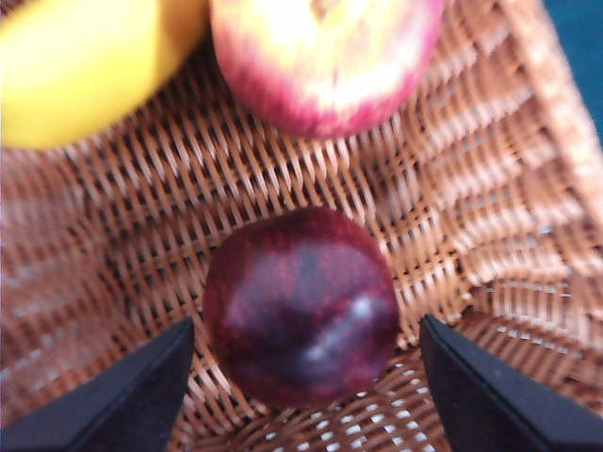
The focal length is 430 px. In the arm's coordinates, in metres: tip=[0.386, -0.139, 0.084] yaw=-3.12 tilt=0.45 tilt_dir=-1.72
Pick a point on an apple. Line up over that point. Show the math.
Apple: pixel (300, 306)
Going straight down, the gripper lands at: (312, 329)
Offset right in the picture ≈ -0.004 m
Offset up in the picture ≈ 0.008 m
Picture right, in the arm's axes = (cos(yaw), sin(yaw)) = (cos(-3.12), sin(-3.12)) = (-1.000, -0.022)
Picture up, in the arm's axes = (-sin(yaw), cos(yaw)) = (0.022, -1.000)
Move = offset right × picture right + offset up × picture up = -0.004 × (-1.000, -0.022) + 0.008 × (0.022, -1.000) = (0.004, -0.008) m
Goal = tip + move = (0.386, -0.139) + (0.004, -0.008) = (0.390, -0.147) m
Length of the move = √(0.004² + (-0.008)²) = 0.009 m
Already lined up (within 0.02 m)? 0.009 < 0.02, so yes
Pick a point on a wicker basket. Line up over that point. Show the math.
Wicker basket: pixel (476, 187)
Going straight down, the gripper lands at: (312, 329)
Offset right in the picture ≈ 0.065 m
Offset up in the picture ≈ 0.047 m
Picture right, in the arm's axes = (cos(yaw), sin(yaw)) = (cos(-3.12), sin(-3.12)) = (-1.000, -0.022)
Picture up, in the arm's axes = (-sin(yaw), cos(yaw)) = (0.022, -1.000)
Move = offset right × picture right + offset up × picture up = 0.065 × (-1.000, -0.022) + 0.047 × (0.022, -1.000) = (-0.064, -0.048) m
Goal = tip + move = (0.386, -0.139) + (-0.064, -0.048) = (0.322, -0.187) m
Length of the move = √((-0.064)² + (-0.048)²) = 0.080 m
Already lined up (within 0.02 m)? 0.080 ≥ 0.02, so no
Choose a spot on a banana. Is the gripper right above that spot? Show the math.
Banana: pixel (82, 61)
Going straight down, the gripper lands at: (312, 329)
Offset right in the picture ≈ -0.063 m
Offset up in the picture ≈ 0.075 m
Picture right, in the arm's axes = (cos(yaw), sin(yaw)) = (cos(-3.12), sin(-3.12)) = (-1.000, -0.022)
Picture up, in the arm's axes = (-sin(yaw), cos(yaw)) = (0.022, -1.000)
Move = offset right × picture right + offset up × picture up = -0.063 × (-1.000, -0.022) + 0.075 × (0.022, -1.000) = (0.065, -0.074) m
Goal = tip + move = (0.386, -0.139) + (0.065, -0.074) = (0.451, -0.213) m
Length of the move = √(0.065² + (-0.074)²) = 0.098 m
Lined up (within 0.02 m)? 0.098 ≥ 0.02, so no
